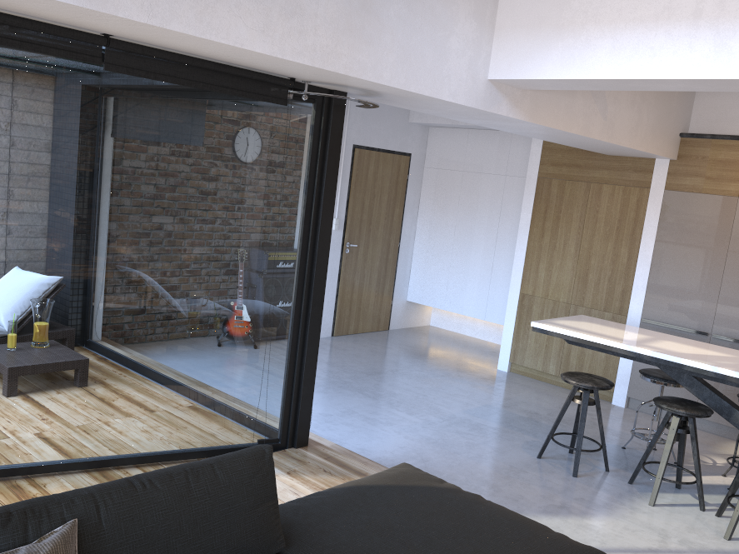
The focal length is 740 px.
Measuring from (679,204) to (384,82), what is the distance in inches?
154

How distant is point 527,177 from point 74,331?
16.5ft

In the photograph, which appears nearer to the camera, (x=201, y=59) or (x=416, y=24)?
(x=201, y=59)

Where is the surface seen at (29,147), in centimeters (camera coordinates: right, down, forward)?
(-155, -59, 333)

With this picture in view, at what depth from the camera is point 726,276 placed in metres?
6.21

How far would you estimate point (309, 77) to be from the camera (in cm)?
362

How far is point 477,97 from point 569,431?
9.90 feet

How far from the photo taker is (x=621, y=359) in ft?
22.4

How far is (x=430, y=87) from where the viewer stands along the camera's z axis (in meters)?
3.81

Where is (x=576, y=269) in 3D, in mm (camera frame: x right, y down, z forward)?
(1969, -70, 7086)

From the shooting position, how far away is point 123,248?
11.9 feet

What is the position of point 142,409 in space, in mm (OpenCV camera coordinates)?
(-1189, 693, 3814)

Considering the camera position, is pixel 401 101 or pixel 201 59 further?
pixel 401 101

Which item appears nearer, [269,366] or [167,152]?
[167,152]

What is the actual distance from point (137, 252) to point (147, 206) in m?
0.24

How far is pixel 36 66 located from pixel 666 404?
4017 millimetres

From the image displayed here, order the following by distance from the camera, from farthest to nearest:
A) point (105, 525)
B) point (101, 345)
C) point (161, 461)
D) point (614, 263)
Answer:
point (614, 263) > point (161, 461) > point (101, 345) > point (105, 525)

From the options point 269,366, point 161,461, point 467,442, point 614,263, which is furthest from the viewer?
point 614,263

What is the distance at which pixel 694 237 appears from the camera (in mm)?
6377

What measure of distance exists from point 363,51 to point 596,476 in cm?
327

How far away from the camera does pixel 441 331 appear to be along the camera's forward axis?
927cm

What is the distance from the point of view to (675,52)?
3506 millimetres

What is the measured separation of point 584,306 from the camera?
7044mm
